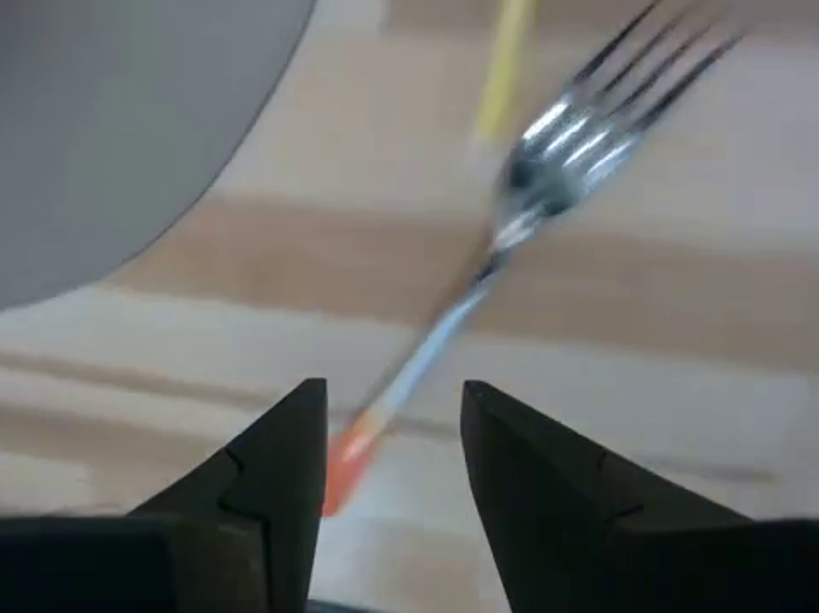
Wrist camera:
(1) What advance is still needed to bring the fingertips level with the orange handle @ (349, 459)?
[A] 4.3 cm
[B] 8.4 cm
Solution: [B]
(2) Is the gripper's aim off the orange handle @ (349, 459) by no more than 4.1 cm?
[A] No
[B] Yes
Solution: [A]
